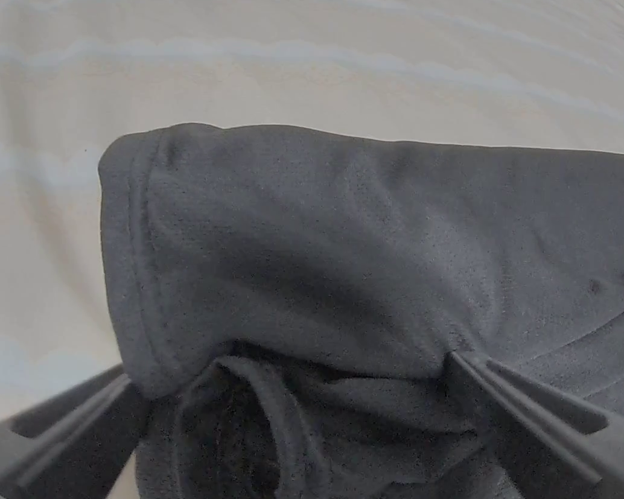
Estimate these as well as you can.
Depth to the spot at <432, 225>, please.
approx. 106 millimeters

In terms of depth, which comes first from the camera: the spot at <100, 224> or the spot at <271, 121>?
the spot at <100, 224>

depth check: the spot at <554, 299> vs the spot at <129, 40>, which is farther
the spot at <129, 40>

